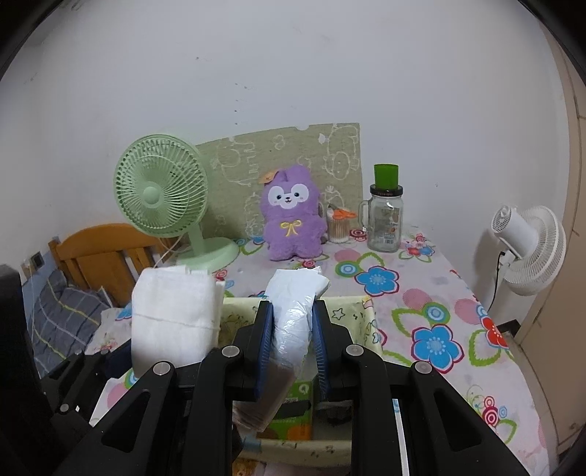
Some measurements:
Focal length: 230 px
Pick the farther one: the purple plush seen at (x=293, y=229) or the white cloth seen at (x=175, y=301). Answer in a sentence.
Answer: The purple plush is deeper.
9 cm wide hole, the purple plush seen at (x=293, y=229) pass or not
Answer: no
